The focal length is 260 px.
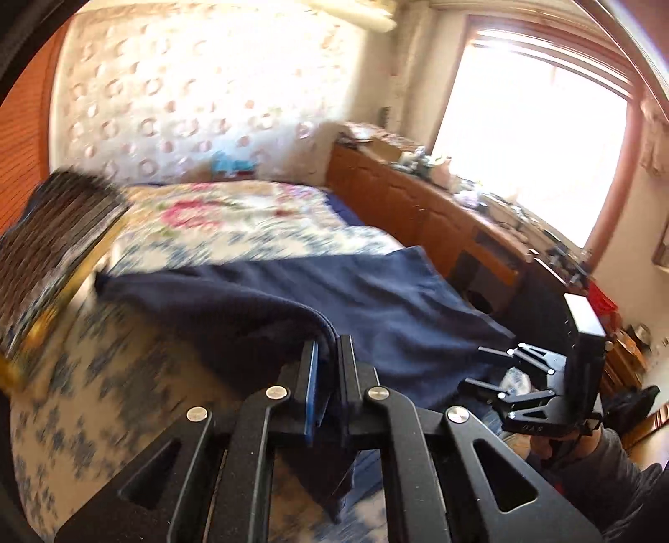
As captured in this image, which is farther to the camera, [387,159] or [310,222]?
[387,159]

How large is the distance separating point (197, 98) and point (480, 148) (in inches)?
83.00

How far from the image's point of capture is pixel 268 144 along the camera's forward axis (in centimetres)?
185.5

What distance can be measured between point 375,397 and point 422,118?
2311 mm

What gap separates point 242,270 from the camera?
13.09 inches

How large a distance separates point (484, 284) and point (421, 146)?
1153 mm

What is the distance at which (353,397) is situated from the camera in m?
0.08

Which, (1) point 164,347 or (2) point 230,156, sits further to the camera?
(2) point 230,156

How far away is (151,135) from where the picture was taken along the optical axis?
1329 mm

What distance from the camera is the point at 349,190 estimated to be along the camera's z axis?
206.2 cm

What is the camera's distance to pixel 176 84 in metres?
1.18

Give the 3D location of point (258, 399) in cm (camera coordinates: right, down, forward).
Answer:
(-2.2, 3.8, 7.3)

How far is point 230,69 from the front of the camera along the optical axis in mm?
1306

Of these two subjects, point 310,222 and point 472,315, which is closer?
point 472,315

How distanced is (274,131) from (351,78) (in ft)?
2.83

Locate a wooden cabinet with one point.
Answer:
(439, 222)

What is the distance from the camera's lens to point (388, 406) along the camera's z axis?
0.07 meters

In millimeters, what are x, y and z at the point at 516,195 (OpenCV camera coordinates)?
(1284, -577, 1337)
